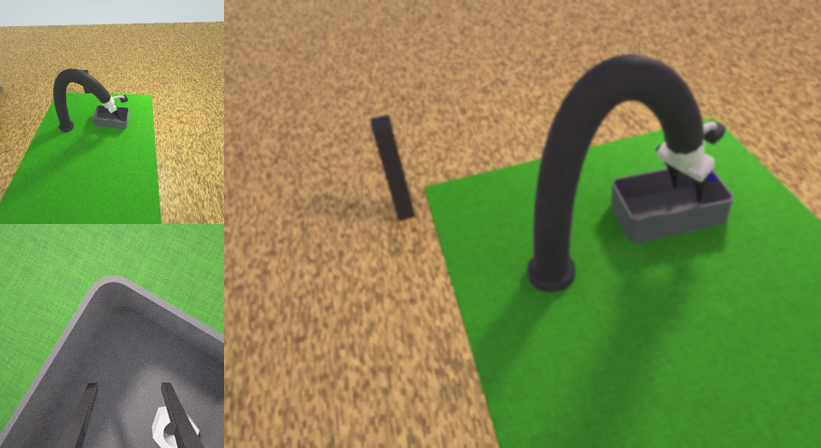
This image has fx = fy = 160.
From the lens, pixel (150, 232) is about 6.1 inches away.
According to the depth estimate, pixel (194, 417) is 5.4 inches from the camera.
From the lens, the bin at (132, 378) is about 5.8 inches away.
